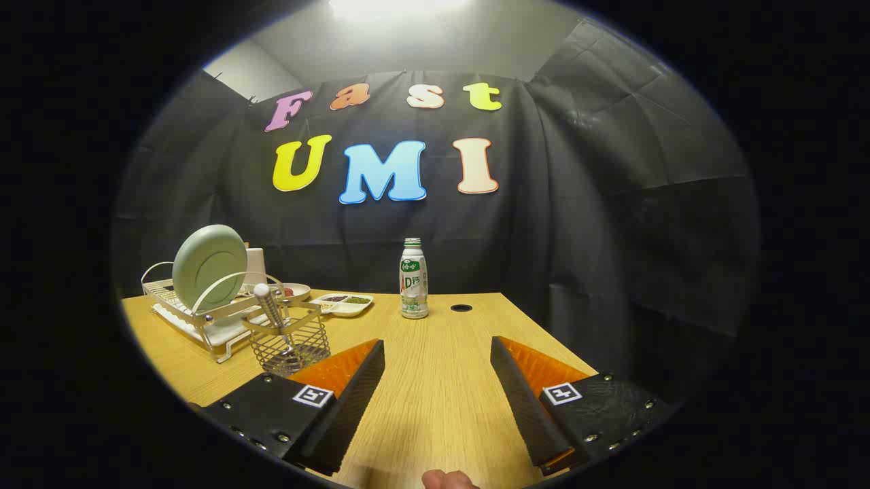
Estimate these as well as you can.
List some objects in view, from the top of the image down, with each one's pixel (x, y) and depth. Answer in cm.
- colorful letter decoration: [480, 92], 82.9 cm
- colorful letter decoration: [421, 96], 80.8 cm
- colorful letter decoration: [402, 165], 80.5 cm
- colorful letter decoration: [477, 178], 82.1 cm
- colorful letter decoration: [283, 179], 74.7 cm
- white green bottle: [413, 274], 46.6 cm
- white divided tray: [342, 309], 46.8 cm

